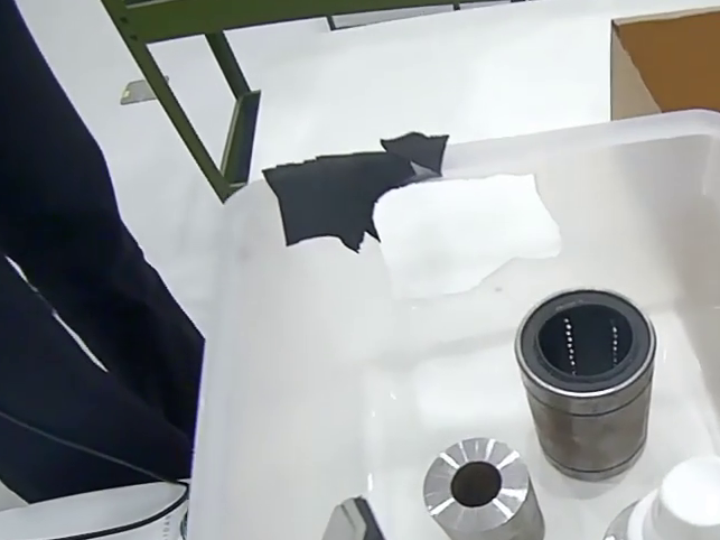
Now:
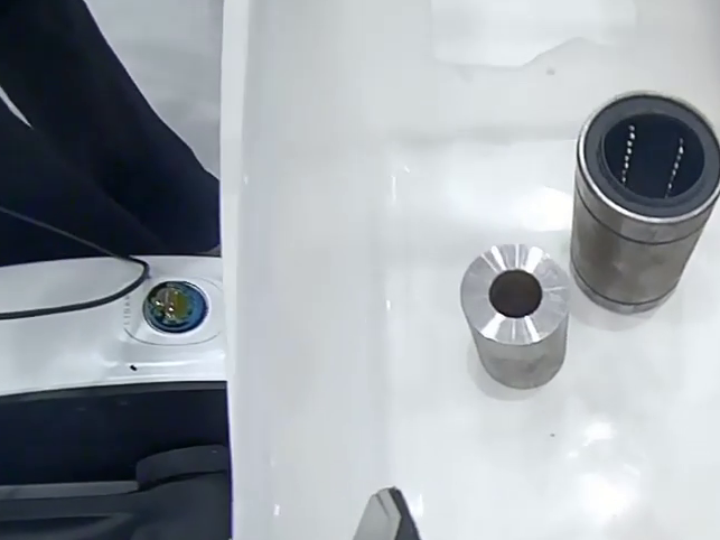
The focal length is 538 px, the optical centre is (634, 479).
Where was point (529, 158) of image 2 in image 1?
[492, 362]
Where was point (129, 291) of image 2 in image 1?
[170, 511]
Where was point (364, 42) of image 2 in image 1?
[334, 287]
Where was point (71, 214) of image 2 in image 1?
[129, 448]
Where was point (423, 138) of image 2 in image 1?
[399, 356]
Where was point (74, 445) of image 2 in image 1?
out of view
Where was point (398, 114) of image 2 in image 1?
[375, 340]
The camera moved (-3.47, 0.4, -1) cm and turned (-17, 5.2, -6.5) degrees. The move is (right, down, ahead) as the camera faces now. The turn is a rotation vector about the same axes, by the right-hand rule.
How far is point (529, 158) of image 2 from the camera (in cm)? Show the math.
Match in image 1: (492, 362)
Lens distortion: small
Without the rotation = (492, 362) rotated by (17, -5.2, 6.5) degrees = (443, 149)
Shift in x = 443 - 529 = -86 px
Pixels from centre = 443 - 634 = -191 px
Depth = (focal length * move right - pixels from centre * move ahead) / shift = (538 * (-3.47) - (-191) * (-1)) / (-86) = (-1866.86 - 191) / (-86) = -2057.86 / (-86) = 23.9 cm
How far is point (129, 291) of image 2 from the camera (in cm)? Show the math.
Match in image 1: (170, 511)
Lens distortion: too large to triangulate
Depth by eye: about 42.1 cm
